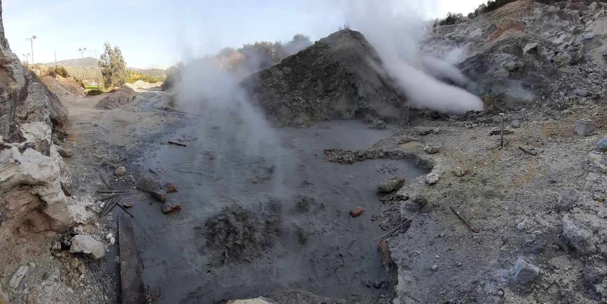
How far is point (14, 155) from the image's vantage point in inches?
157

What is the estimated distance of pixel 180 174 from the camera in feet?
25.2

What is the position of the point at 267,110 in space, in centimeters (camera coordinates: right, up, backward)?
(-144, 165, -1306)

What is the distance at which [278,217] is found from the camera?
6.23 metres

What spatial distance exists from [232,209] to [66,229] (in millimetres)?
2551

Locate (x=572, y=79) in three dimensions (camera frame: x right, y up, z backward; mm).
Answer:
(8845, 2381, -10805)

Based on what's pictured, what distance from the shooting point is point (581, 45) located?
1211 centimetres

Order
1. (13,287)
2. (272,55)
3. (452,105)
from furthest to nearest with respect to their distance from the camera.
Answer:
(272,55) → (452,105) → (13,287)

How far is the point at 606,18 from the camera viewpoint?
1216 centimetres

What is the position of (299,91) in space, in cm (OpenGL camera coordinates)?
(-15, 252, -1380)

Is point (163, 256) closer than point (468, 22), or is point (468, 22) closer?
point (163, 256)

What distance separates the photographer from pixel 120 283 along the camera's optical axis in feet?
15.5

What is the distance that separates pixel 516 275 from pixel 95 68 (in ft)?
172

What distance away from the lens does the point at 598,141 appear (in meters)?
6.11

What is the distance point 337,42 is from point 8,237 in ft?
42.9

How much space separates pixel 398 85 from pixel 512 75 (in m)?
4.01

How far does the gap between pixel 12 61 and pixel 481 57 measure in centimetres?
1422

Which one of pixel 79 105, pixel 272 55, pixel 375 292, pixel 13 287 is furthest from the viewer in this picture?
pixel 272 55

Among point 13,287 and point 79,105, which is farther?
point 79,105

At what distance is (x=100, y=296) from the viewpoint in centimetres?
450

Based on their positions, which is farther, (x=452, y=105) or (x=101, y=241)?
(x=452, y=105)

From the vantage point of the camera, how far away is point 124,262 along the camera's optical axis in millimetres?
4973

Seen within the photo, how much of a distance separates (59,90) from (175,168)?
15416 millimetres
